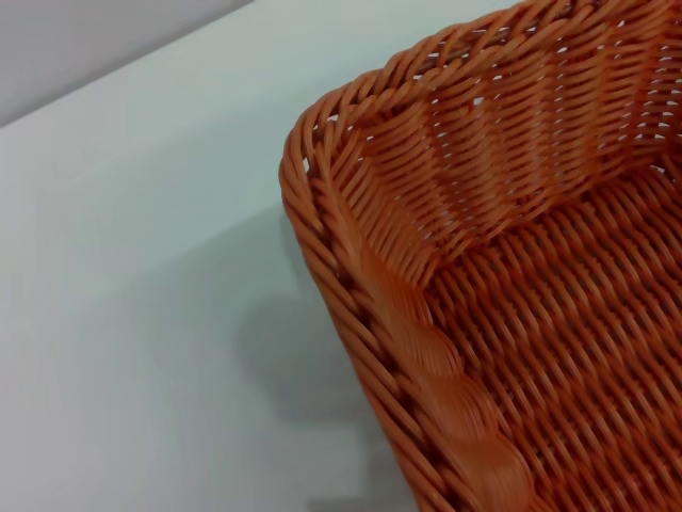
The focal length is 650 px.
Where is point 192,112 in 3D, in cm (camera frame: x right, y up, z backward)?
(-7.3, 7.5, -33.4)

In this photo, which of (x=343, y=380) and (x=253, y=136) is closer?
(x=343, y=380)

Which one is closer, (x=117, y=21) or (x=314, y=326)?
(x=314, y=326)

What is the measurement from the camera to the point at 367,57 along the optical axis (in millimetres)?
337

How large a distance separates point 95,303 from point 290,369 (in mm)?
96

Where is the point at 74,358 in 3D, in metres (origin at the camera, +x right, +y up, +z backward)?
(-0.113, -0.044, -0.285)

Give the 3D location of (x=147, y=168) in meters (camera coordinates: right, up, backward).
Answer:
(-0.092, 0.045, -0.322)

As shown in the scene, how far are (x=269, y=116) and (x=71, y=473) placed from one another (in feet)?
0.607

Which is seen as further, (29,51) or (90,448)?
(29,51)

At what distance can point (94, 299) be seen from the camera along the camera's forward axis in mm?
296

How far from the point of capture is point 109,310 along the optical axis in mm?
292

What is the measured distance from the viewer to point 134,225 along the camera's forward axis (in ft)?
1.012

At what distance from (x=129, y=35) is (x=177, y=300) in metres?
0.153

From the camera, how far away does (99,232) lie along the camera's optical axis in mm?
309

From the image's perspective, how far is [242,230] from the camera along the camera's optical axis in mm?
301

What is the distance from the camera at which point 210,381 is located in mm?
274

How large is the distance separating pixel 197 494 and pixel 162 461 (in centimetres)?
2.0

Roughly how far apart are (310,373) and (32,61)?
21.2 centimetres

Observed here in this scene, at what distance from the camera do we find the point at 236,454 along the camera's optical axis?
0.260 meters

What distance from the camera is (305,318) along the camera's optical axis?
0.281 meters

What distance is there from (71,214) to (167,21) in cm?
12.0
